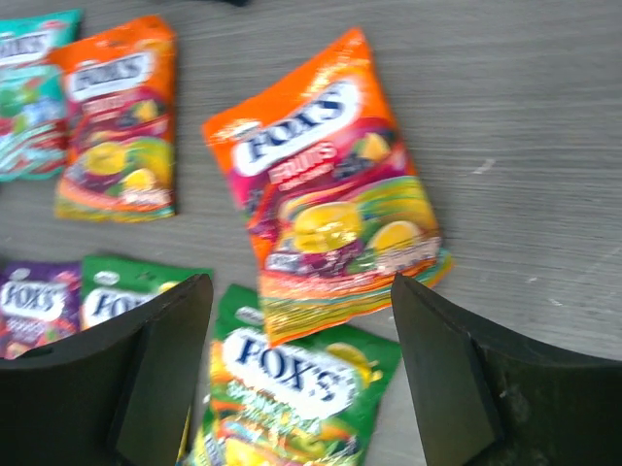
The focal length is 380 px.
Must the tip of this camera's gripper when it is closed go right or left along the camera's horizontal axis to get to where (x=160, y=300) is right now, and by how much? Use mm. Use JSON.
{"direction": "left", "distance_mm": 41}

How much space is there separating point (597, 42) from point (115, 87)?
342 millimetres

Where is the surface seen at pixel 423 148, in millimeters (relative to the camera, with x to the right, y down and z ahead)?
(76, -58, 246)

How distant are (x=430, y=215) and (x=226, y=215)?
15.8 cm

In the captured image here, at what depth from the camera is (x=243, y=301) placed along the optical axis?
0.948ft

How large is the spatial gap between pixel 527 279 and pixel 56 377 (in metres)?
0.236

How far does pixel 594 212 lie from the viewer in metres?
0.210

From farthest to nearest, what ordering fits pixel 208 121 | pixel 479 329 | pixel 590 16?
pixel 208 121
pixel 590 16
pixel 479 329

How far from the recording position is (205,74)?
1.035 feet

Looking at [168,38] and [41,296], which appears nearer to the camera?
[168,38]

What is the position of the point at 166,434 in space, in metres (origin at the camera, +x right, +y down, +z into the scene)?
(-0.037, 0.053, 0.102)

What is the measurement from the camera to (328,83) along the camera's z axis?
254 millimetres

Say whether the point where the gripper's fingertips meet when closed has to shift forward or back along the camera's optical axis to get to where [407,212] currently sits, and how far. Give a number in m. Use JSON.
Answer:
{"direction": "forward", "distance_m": 0.081}

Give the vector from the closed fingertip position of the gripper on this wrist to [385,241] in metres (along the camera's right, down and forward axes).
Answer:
(0.051, -0.015, 0.083)

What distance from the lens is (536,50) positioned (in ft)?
0.723

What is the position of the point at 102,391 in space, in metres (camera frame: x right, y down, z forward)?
(-0.038, 0.029, 0.071)

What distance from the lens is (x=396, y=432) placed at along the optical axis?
0.830ft

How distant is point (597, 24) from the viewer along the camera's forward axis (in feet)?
0.686

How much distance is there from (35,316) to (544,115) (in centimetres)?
44.6

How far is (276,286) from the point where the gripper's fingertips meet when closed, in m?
0.118

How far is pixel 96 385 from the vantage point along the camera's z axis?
6.9 cm

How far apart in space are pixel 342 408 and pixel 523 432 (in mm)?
197

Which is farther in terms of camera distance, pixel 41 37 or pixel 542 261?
pixel 41 37

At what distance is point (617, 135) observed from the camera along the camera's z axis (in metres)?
0.206

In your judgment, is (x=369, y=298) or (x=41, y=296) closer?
(x=369, y=298)

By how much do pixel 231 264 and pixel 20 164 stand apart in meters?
0.260

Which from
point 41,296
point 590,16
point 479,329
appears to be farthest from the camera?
point 41,296
